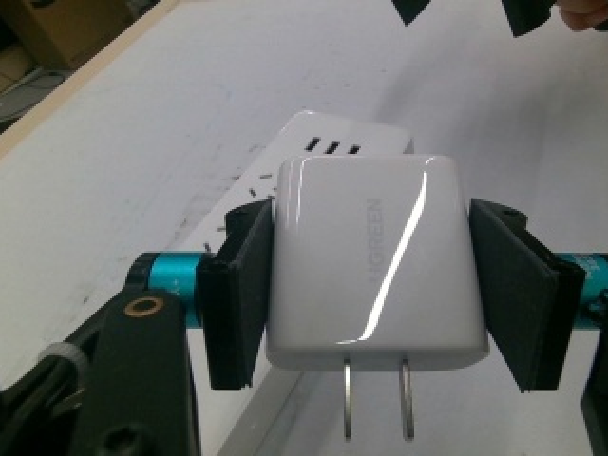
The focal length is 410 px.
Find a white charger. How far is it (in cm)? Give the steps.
Pixel: (377, 308)
Opposite edges: (272, 297), (479, 297)
Span in the image = 479 - 272 = 207 px
True span ≈ 4.0 cm
Depth = focal length · true span / span in the image = 410 · 4.0 / 207 = 7.9 cm
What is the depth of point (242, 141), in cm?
32.4
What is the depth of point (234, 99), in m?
0.367
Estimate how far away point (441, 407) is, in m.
0.175
